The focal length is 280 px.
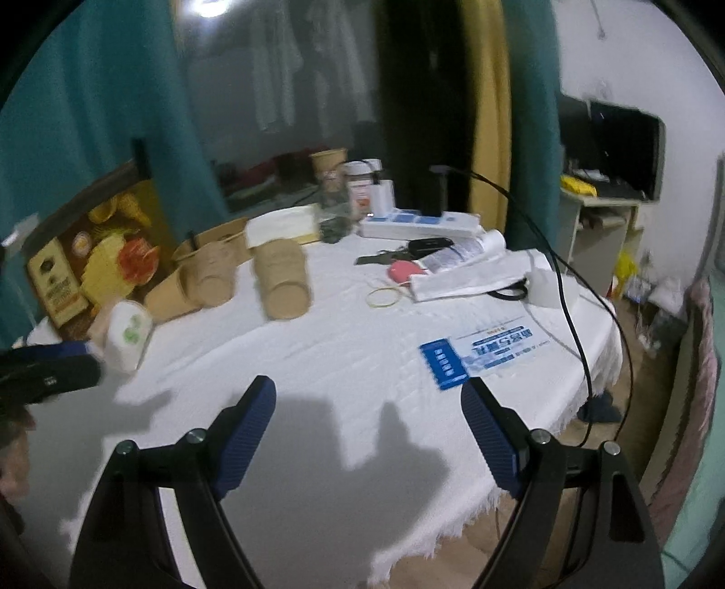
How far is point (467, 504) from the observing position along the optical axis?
13.5cm

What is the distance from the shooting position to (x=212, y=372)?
255 mm

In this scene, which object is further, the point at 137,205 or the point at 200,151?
the point at 200,151

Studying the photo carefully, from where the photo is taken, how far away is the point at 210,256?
1.173ft

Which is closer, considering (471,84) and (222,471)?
(222,471)

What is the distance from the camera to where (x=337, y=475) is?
0.16 meters

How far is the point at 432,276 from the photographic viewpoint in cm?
31.5

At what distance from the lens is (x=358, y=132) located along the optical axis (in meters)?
1.07

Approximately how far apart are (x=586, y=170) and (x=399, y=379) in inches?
56.30

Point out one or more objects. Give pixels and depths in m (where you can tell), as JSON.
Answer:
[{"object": "blue card", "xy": [480, 358], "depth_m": 0.225}, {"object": "upright cup", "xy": [329, 170], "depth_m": 0.500}, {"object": "power strip", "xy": [417, 224], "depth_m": 0.407}, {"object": "rubber band", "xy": [385, 297]}, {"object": "cracker box", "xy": [91, 267]}, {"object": "jar", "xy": [360, 195], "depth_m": 0.488}]

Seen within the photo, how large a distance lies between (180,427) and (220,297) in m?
0.20

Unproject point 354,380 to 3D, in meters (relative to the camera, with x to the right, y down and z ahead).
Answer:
(-0.011, 0.066, 0.229)

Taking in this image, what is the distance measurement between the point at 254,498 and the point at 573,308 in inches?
13.68

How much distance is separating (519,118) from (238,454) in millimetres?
938

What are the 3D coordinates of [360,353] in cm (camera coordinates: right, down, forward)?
(-0.7, 4.6, 25.4)

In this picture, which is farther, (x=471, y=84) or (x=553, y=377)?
(x=471, y=84)

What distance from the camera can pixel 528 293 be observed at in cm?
27.1

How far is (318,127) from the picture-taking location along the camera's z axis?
0.96 metres
